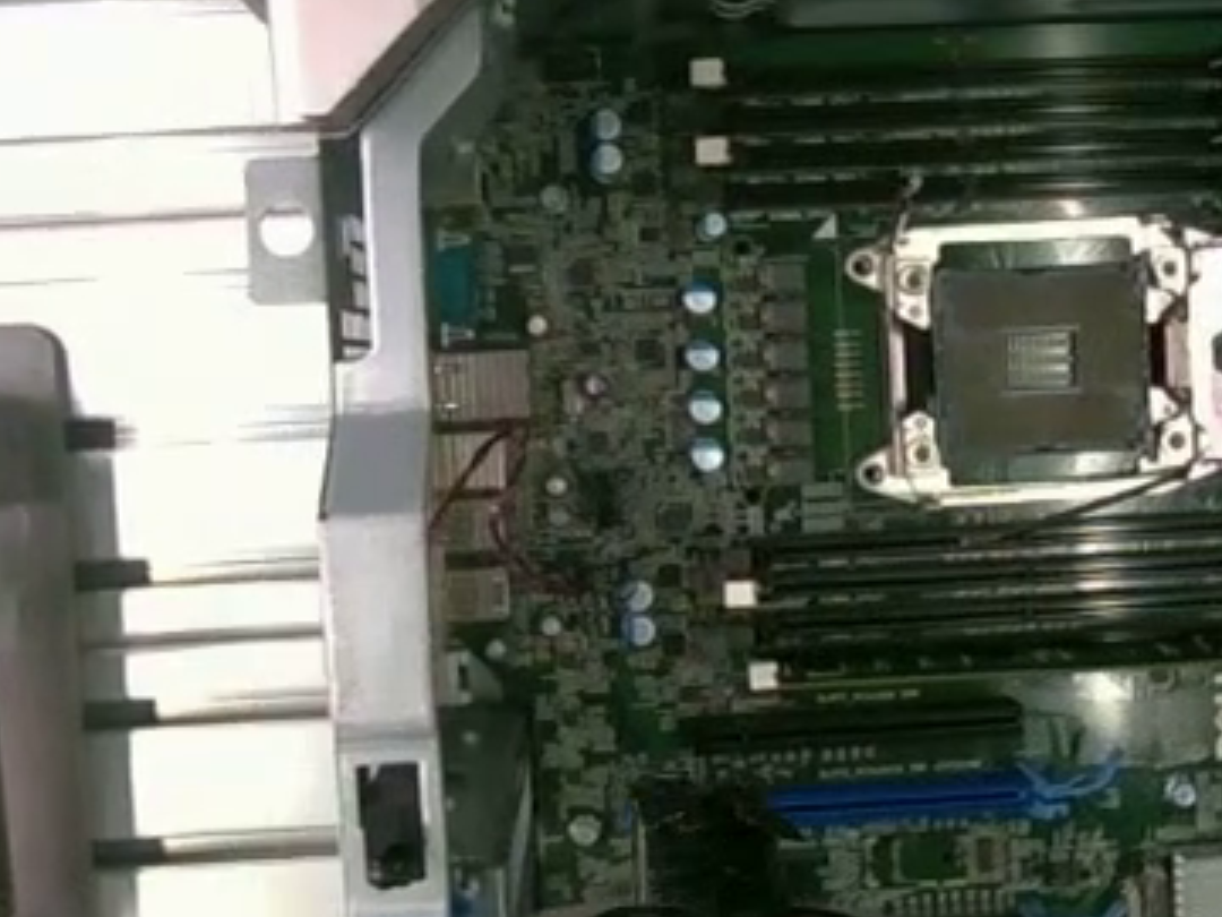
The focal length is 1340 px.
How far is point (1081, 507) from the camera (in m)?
0.358
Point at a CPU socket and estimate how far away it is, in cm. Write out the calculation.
Position in the image: (1057, 371)
Opposite edges: (889, 368), (1217, 352)
Size in pixels = sqrt((1217 - 889)^2 + (368 - 352)^2) = 328 px
Actual size: about 8.7 cm
Depth = focal length * actual size / size in pixels = 1340 * 8.7 / 328 = 35.5 cm
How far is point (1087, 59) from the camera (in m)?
0.356
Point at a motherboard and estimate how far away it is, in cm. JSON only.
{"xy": [989, 446], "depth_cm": 36.0}
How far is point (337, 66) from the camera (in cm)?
20.9
